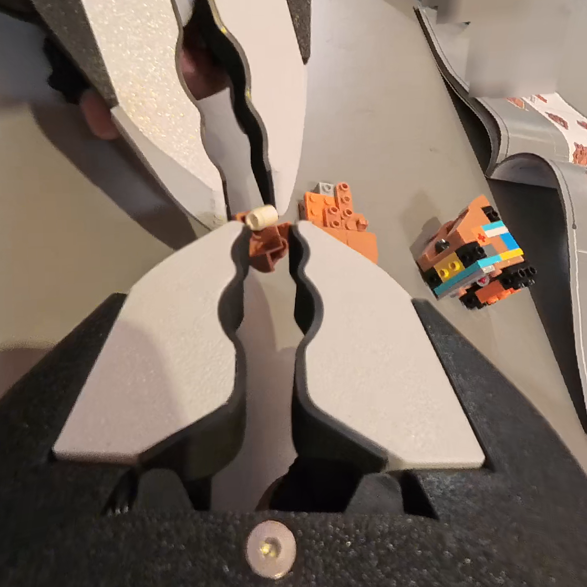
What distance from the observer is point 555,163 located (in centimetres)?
24.7

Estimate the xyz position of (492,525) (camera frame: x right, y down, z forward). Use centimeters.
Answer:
(2.6, 3.0, 6.1)

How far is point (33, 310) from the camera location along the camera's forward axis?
15.1 centimetres

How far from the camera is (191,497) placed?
147mm

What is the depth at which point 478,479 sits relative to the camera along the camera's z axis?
0.067 metres

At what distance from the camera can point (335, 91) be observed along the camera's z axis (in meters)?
0.267

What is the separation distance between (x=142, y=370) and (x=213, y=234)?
0.161ft

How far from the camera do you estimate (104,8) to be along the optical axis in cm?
11.6

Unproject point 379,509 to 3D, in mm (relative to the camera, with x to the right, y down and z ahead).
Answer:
(11, 28, 61)

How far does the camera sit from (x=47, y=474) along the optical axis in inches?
2.43

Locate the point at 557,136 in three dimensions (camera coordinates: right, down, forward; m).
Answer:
(0.182, -0.113, 0.298)

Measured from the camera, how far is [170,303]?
0.092 metres

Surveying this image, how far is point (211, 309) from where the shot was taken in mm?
91
